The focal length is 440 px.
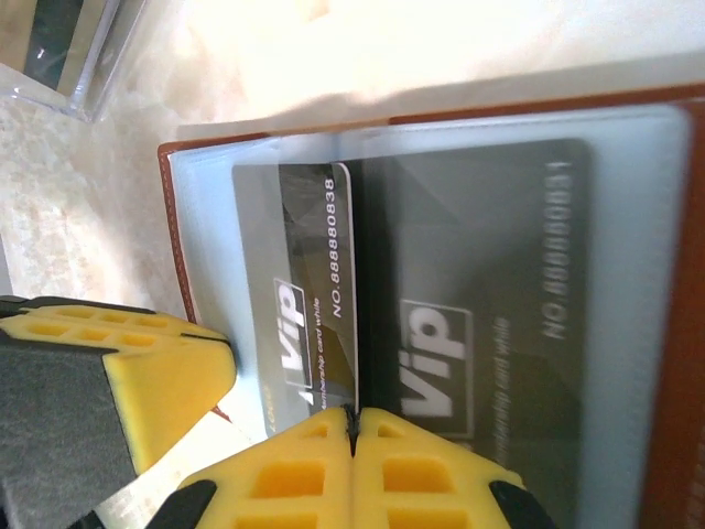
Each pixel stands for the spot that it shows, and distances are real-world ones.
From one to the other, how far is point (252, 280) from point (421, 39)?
74 millimetres

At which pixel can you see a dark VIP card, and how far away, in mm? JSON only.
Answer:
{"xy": [308, 298], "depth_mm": 103}

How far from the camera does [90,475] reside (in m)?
0.113

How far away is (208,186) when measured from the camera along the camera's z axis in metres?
0.132

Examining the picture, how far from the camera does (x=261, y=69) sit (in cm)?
11.8

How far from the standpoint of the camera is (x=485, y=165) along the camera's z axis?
0.070m

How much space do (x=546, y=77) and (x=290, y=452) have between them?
0.075 m

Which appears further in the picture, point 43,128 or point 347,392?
point 43,128

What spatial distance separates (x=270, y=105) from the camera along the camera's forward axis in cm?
11.9

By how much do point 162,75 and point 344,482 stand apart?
0.153 metres

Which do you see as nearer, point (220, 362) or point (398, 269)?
point (398, 269)

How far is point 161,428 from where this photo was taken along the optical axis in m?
0.119

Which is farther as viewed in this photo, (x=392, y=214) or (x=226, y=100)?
(x=226, y=100)

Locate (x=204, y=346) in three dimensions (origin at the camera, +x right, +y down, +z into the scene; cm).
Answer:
(-4.5, 2.4, 13.2)

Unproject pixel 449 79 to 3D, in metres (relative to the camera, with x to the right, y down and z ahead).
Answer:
(0.019, -0.036, 0.082)

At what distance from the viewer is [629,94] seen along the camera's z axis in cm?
6.1

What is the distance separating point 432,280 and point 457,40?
4.5 centimetres

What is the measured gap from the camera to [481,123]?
0.236ft
